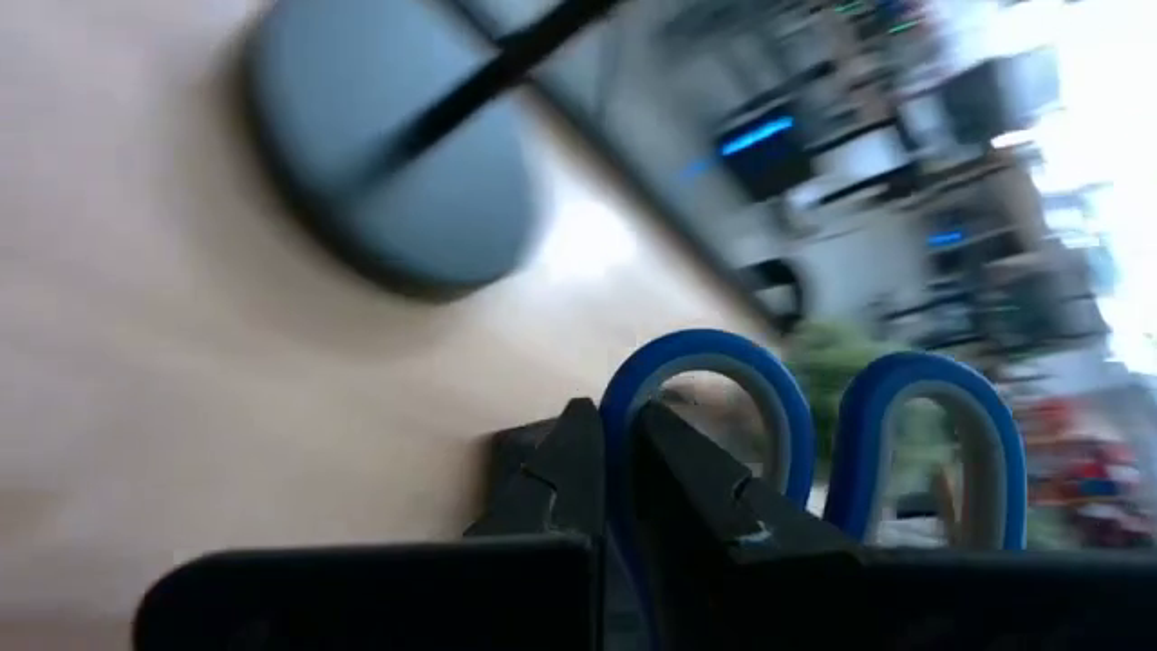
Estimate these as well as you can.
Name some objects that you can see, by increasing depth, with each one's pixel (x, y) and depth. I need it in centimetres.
round gray lamp base: [331, 84], 23.5 cm
green plant: [823, 357], 44.8 cm
black computer monitor: [765, 152], 349.3 cm

